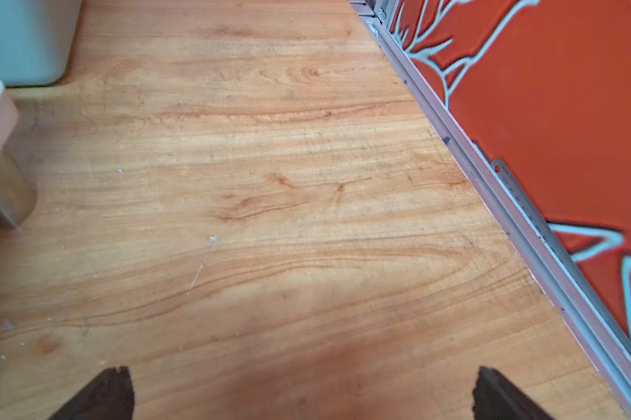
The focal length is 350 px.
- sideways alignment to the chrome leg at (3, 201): left 14.5 centimeters
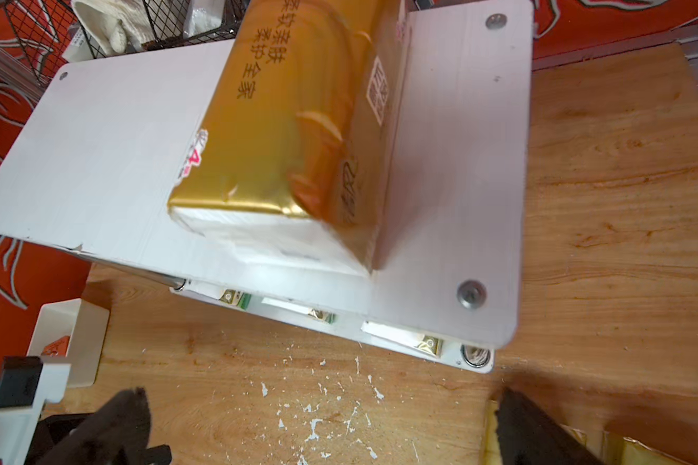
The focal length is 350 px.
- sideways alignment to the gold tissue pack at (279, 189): left 1.9 centimeters
